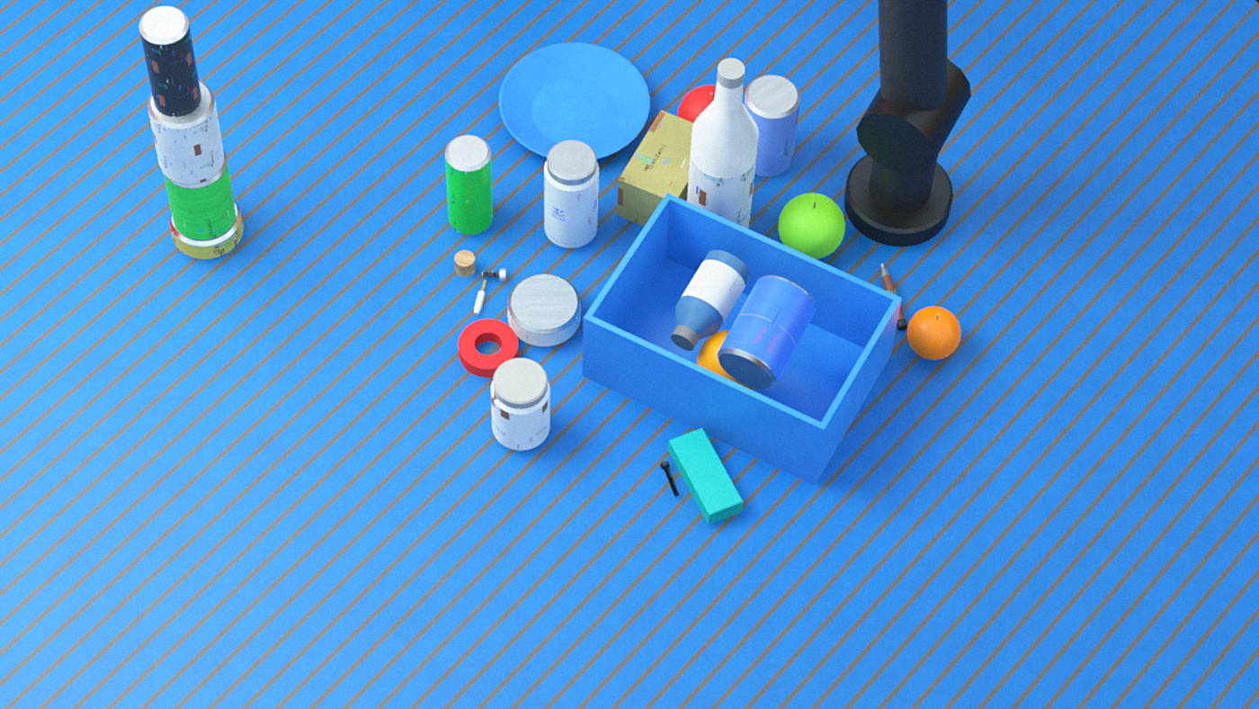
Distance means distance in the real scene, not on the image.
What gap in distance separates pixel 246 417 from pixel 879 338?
72.3cm

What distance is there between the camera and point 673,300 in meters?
3.140

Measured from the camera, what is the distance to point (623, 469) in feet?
9.893

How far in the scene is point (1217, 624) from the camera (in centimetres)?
292.7

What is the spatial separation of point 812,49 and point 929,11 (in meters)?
0.472

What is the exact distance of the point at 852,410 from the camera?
9.927ft

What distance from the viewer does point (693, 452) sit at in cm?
300.2

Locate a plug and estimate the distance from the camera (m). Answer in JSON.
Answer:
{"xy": [479, 299], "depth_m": 3.128}

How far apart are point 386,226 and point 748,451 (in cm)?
52.8

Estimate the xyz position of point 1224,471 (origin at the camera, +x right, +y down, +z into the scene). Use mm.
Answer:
(677, 133, 3035)

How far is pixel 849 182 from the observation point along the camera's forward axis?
3.203 metres

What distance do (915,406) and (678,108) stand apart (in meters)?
0.481

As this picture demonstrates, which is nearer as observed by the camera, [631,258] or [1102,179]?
[631,258]

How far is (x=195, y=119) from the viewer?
9.681 ft

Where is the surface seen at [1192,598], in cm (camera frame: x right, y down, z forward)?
(62.2, 27.0, 294.4)

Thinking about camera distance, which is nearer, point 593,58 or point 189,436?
point 189,436

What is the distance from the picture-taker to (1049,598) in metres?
2.939

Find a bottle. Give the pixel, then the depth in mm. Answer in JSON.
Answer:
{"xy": [709, 298], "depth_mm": 3012}
